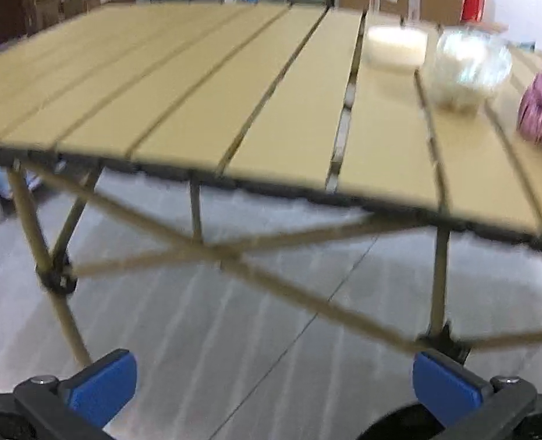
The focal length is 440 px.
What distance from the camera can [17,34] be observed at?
270.2 cm

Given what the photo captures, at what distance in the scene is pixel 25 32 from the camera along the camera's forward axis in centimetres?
275.7

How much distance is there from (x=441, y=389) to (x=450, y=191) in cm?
13.9

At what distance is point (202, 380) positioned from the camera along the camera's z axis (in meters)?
0.670

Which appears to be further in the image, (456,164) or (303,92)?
(303,92)

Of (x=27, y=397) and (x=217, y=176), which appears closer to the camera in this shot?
(x=27, y=397)

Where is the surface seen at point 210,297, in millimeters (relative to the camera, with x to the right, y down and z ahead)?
(-116, 146, 817)

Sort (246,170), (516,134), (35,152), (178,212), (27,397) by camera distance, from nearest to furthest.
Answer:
1. (27,397)
2. (246,170)
3. (35,152)
4. (516,134)
5. (178,212)

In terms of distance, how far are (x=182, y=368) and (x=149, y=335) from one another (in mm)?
94

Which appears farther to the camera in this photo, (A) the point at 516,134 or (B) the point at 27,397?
(A) the point at 516,134

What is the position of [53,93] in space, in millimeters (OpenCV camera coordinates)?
(-189, -113, 335)

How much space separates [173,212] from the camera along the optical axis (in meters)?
1.025

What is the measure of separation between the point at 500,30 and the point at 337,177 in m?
1.745

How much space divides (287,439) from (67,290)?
0.388m

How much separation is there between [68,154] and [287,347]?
22.29 inches

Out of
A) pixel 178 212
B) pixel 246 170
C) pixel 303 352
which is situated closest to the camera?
pixel 246 170

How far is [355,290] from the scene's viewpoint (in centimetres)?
83.9

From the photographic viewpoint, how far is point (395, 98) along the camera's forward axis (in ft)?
1.088

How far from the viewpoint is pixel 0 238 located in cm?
92.9

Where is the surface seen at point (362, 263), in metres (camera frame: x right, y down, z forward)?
(0.193, 0.090, 0.902)

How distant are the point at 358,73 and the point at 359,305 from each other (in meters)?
0.526

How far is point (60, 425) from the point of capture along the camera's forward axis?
0.070 meters

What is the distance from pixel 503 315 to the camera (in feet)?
2.586
